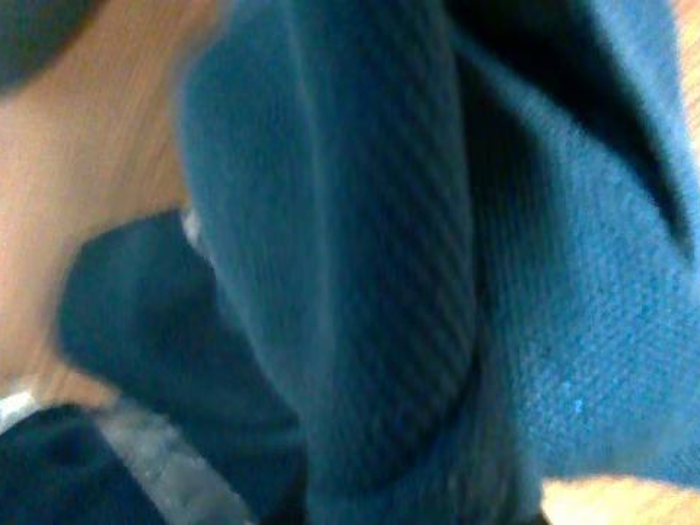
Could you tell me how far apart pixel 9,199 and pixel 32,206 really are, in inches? approx 0.8 in
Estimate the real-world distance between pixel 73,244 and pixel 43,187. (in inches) approx 1.2 in
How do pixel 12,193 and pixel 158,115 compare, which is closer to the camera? Pixel 158,115 is closer.
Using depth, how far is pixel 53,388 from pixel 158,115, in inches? Close to 7.1 in.
